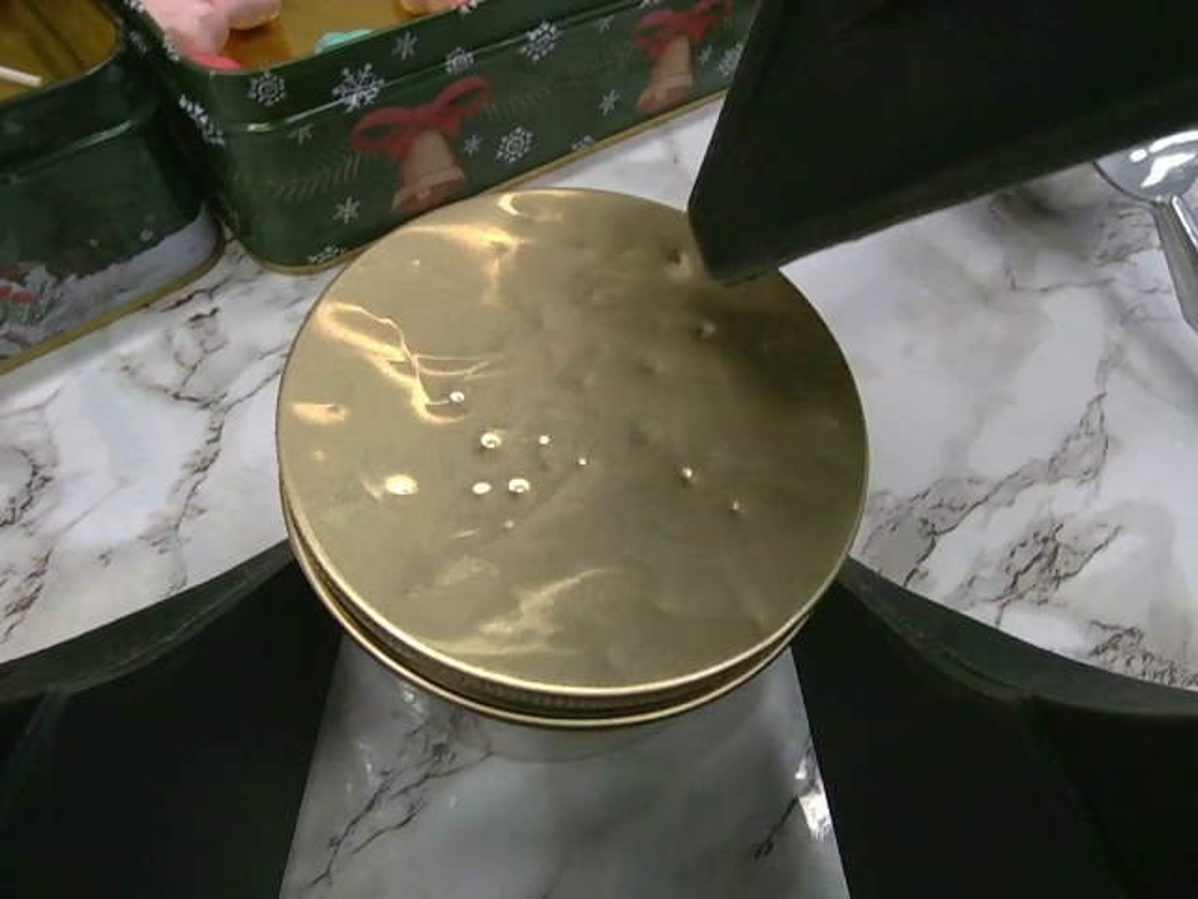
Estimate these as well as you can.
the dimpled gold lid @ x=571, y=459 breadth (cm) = 7.7
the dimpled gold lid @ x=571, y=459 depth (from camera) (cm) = 9.5
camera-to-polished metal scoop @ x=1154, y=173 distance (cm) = 21.1
